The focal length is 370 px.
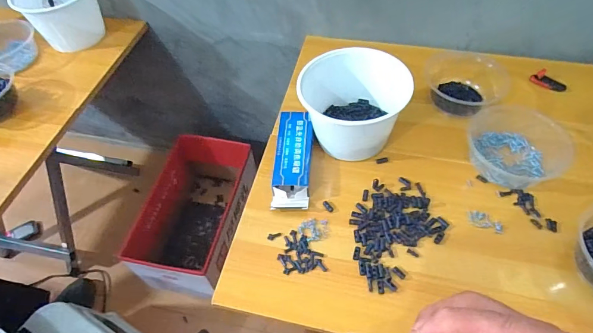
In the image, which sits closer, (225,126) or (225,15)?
(225,15)

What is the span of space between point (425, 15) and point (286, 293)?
1.897 feet

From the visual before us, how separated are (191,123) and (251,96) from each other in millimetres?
294

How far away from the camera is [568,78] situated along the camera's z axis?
68.0 centimetres

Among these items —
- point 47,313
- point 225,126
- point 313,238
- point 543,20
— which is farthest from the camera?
point 225,126

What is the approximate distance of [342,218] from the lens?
546 mm

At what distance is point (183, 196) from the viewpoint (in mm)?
1140

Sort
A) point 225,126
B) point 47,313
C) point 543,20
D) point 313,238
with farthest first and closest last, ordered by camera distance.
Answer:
point 225,126 → point 47,313 → point 543,20 → point 313,238

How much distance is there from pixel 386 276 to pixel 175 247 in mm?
762

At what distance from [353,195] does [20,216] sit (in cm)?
108.2

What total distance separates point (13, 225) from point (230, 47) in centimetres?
86.8

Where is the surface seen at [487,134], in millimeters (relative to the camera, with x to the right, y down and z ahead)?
(312, -52, 612)

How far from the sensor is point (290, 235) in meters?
0.537

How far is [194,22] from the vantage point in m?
0.838

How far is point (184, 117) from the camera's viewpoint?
1196 mm

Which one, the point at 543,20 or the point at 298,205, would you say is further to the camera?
the point at 543,20

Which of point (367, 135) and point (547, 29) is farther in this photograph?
point (547, 29)

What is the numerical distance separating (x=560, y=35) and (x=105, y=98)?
45.86 inches

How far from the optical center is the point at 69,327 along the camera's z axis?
718mm

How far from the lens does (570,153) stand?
53.8 cm

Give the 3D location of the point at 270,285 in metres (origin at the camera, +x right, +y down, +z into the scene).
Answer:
(-0.034, 0.157, 0.494)

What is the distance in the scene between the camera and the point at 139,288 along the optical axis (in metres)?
1.063

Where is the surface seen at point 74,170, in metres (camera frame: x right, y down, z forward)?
(-0.747, 0.015, 1.247)
